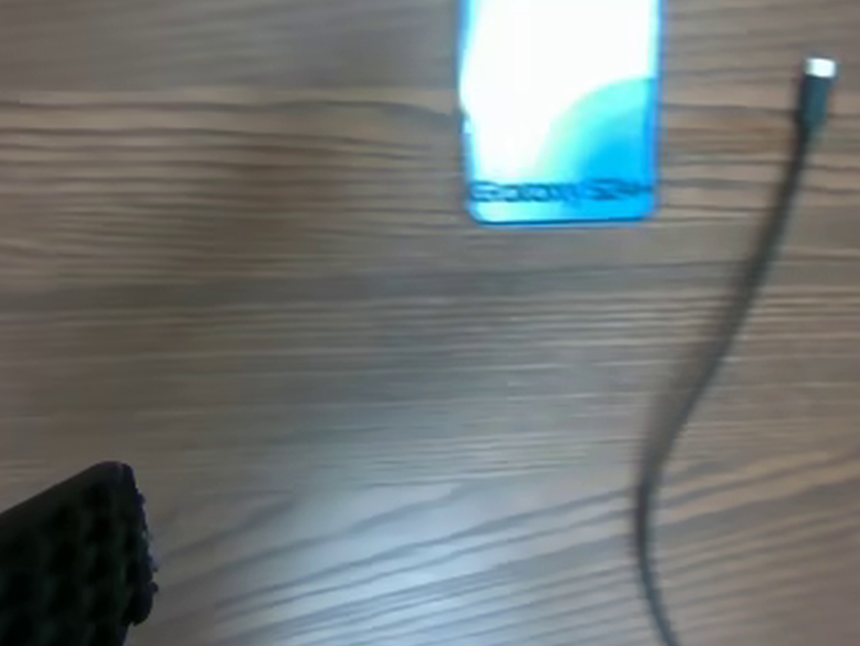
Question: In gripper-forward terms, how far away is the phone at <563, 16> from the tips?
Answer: Approx. 237 millimeters

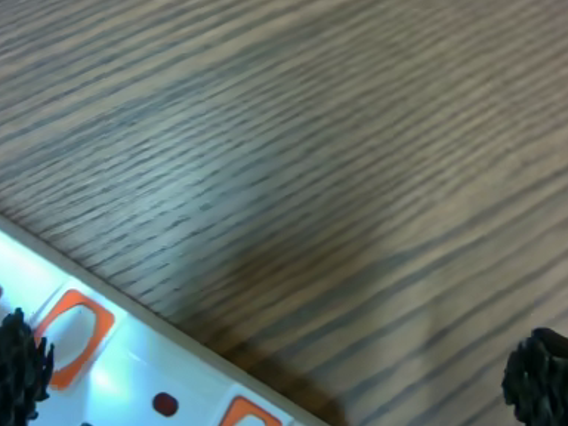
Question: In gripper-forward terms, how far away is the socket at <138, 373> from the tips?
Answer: Approx. 19 millimeters

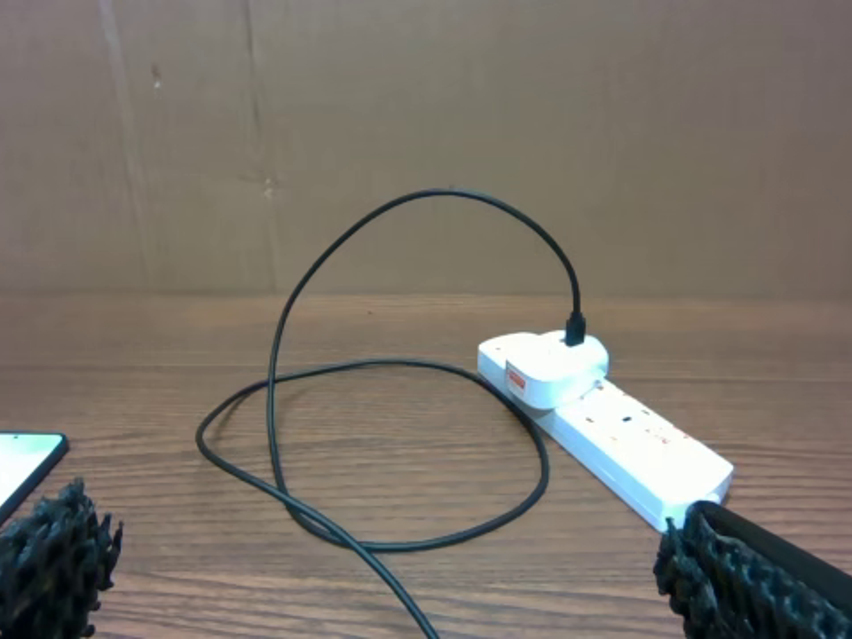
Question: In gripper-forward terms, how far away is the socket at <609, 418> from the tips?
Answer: Approx. 244 millimeters

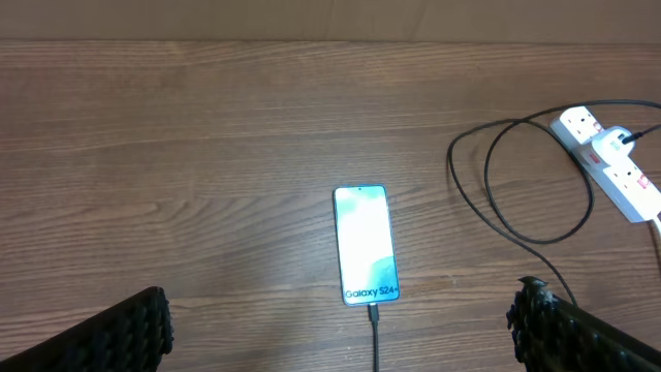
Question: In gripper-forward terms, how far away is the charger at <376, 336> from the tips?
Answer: Approx. 230 millimeters

